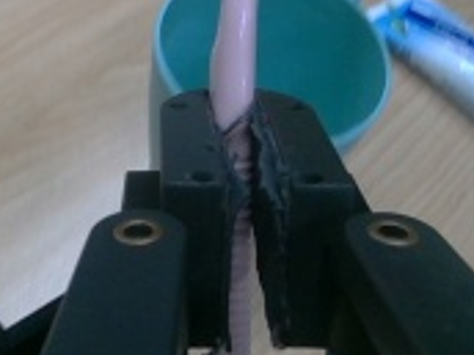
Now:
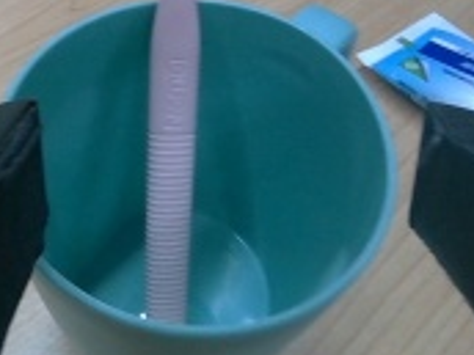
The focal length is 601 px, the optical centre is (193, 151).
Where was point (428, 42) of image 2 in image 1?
[408, 8]
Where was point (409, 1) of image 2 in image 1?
out of view
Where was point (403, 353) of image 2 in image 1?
hidden
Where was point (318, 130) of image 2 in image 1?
[338, 55]
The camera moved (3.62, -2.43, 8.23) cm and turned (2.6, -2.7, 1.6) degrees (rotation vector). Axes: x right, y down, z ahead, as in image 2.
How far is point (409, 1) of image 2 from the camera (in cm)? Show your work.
In image 1: out of view, so can't triangulate
Estimated depth: about 31.4 cm
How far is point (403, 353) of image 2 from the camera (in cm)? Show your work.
In image 1: hidden, so can't triangulate
Estimated depth: about 20.8 cm
